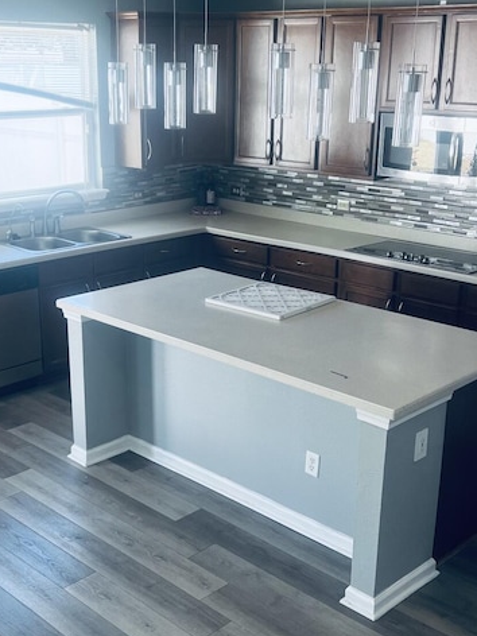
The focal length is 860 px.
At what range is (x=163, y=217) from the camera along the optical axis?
6.58 metres

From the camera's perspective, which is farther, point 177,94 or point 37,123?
point 37,123

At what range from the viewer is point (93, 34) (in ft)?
19.6

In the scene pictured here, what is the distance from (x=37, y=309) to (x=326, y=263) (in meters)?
1.86

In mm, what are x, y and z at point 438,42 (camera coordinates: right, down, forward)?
(1160, -1603, 5109)

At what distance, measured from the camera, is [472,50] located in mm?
4979

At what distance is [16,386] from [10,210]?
3.87 ft

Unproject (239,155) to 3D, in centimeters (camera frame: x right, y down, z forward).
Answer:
(0, -119, 635)

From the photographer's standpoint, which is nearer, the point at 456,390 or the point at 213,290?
the point at 456,390

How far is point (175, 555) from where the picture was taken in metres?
3.63

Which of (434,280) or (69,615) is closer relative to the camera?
(69,615)

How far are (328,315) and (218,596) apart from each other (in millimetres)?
1365

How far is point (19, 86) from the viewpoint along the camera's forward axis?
5.65 meters

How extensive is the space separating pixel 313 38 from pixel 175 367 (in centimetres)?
267

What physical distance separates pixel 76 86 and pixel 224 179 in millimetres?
1486

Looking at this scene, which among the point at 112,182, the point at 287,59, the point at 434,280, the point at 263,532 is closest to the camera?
the point at 287,59

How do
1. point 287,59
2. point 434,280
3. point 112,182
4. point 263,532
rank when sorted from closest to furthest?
point 287,59 < point 263,532 < point 434,280 < point 112,182

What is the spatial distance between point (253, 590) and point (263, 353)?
3.09ft

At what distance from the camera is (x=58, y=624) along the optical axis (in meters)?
3.18

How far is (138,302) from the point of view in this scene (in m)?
4.17

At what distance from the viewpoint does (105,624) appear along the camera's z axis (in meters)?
3.19

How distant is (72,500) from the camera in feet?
13.4

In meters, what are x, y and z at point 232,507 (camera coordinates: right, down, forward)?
(-0.03, 0.89, 4.04)
